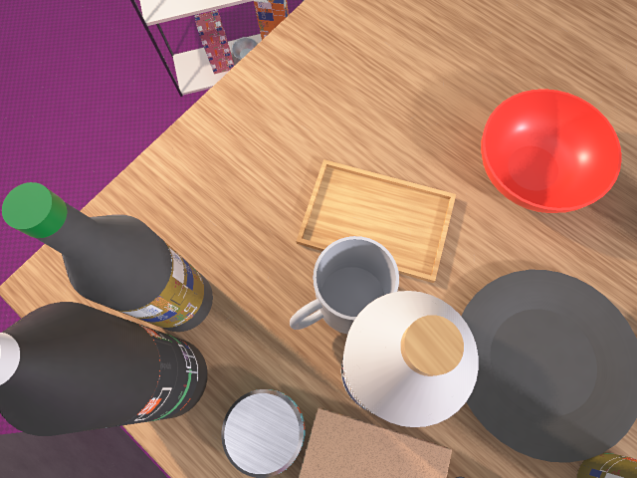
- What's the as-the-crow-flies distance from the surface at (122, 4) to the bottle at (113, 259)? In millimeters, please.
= 1692
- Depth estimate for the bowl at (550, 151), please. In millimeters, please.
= 611
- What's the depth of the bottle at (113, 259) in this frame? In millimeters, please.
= 358
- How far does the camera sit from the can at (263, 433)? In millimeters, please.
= 492
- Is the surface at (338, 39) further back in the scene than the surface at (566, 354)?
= Yep.
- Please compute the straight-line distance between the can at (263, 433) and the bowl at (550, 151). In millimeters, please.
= 483
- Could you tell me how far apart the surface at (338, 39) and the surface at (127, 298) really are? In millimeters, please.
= 478
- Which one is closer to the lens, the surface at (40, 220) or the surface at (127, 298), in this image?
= surface at (40, 220)
